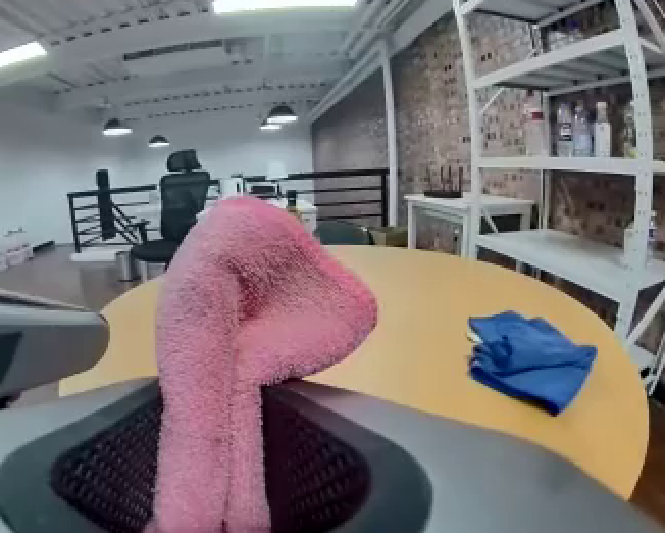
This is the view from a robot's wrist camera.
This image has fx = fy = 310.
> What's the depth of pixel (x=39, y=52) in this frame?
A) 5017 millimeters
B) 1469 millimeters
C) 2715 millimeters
B
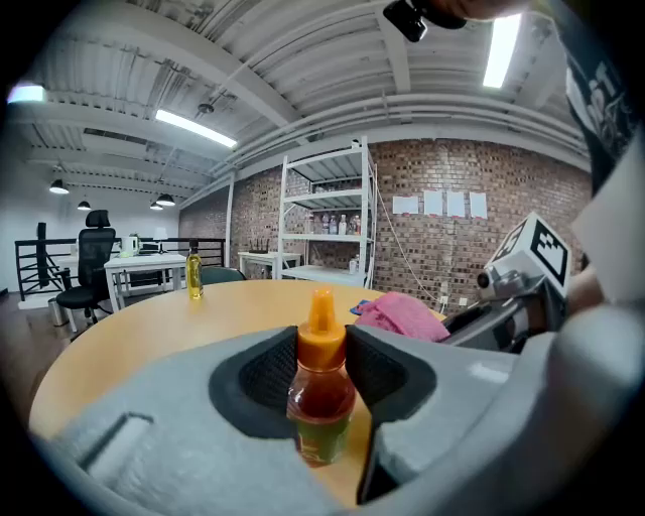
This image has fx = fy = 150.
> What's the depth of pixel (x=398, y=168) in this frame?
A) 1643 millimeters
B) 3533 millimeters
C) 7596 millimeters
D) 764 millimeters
A
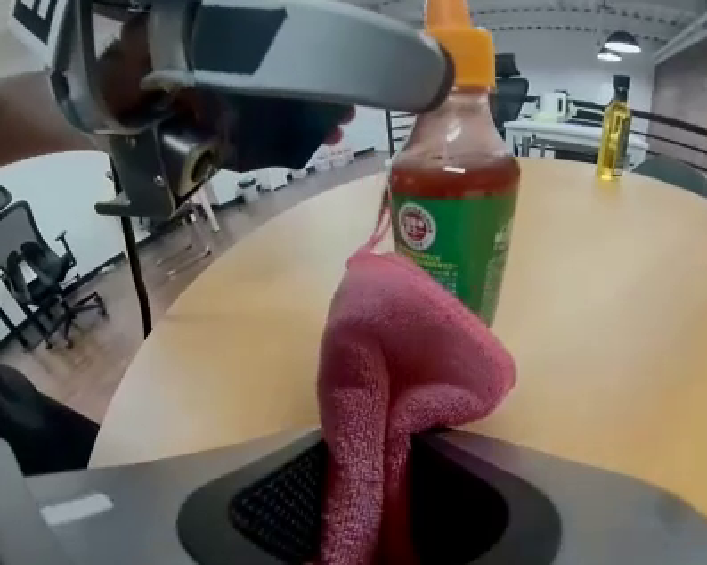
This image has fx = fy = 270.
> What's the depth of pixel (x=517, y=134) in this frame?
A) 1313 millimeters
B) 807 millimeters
A
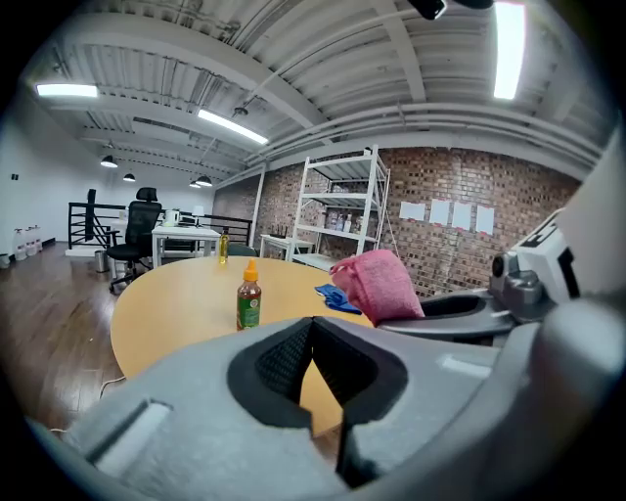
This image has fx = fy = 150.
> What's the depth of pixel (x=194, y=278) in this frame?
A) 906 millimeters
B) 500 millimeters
B
